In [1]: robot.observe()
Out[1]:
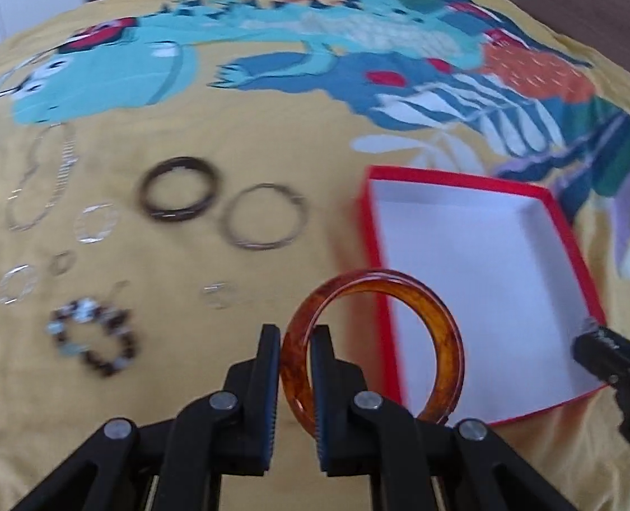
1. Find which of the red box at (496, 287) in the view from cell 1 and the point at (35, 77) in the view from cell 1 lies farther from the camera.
the point at (35, 77) in the view from cell 1
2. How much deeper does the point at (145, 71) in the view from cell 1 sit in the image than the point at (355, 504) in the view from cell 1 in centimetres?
roughly 24.2 cm
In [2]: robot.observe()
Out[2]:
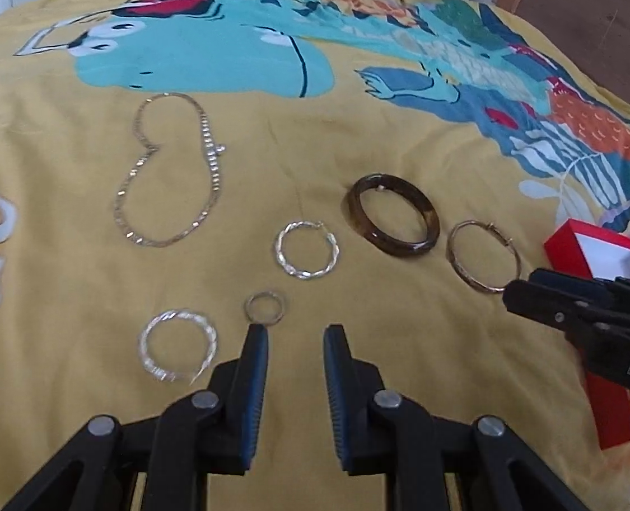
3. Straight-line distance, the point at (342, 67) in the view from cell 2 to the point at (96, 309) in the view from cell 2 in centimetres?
roughly 38.7 cm
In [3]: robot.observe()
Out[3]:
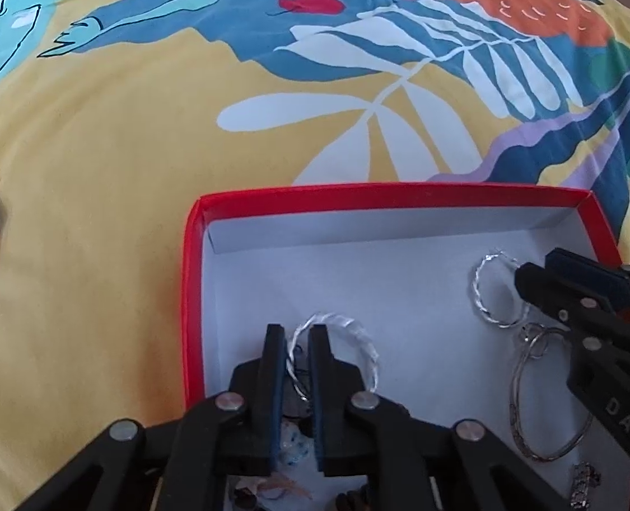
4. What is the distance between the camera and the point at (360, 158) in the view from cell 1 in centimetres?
roughly 32.8 cm
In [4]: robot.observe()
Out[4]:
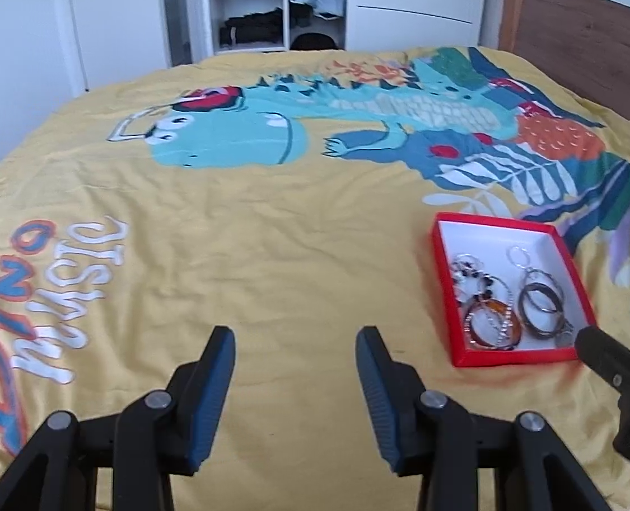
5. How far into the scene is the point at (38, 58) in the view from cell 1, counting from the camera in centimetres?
roughly 46.1 cm
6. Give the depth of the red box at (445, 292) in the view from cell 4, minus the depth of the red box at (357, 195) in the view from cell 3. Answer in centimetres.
25.0 cm
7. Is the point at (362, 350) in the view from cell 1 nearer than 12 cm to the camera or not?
no
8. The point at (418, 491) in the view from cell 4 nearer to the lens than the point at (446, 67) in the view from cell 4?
yes
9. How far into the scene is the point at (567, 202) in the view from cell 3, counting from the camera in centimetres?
roughly 15.1 cm
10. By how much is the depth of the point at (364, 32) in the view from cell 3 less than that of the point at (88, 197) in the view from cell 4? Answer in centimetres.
26.7 cm
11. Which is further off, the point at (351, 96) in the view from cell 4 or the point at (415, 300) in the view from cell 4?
the point at (351, 96) in the view from cell 4
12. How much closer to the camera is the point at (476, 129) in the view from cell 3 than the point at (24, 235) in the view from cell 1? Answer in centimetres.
4.0 cm
